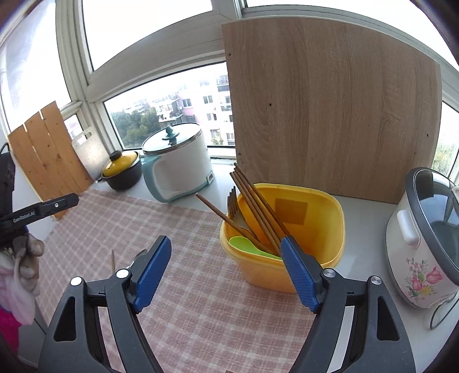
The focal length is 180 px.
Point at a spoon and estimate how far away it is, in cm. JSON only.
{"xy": [239, 242], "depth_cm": 19.2}
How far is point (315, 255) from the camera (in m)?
0.26
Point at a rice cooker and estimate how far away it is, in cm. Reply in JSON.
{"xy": [177, 167], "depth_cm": 40.8}
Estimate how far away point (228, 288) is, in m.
0.27
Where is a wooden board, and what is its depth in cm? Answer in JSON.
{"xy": [337, 106], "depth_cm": 27.6}
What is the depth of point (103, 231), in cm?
41.5
